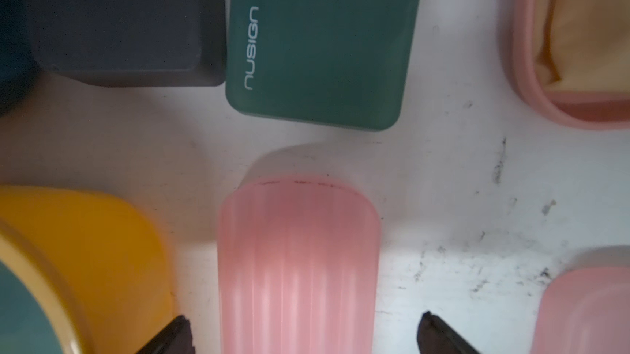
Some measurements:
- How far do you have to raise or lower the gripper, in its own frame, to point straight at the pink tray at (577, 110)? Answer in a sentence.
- For the arm to point straight at the pink tray at (577, 110), its up/down shift in gripper coordinates is 6.8 cm up.
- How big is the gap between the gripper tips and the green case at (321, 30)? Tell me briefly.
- Around 10.5 cm to the green case at (321, 30).
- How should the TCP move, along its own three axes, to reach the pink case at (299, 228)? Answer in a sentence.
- Measured from the fingertips in the gripper's own frame, the pink case at (299, 228) lies 0.3 cm to the left, 2.1 cm up and 3.1 cm forward.
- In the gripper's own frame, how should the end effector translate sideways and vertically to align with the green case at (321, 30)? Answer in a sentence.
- The gripper should go 0.5 cm to the right and 9.6 cm up.
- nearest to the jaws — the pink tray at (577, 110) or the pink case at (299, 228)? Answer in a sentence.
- Pretty sure it's the pink case.
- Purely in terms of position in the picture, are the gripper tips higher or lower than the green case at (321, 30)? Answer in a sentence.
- The gripper tips are lower in the picture.
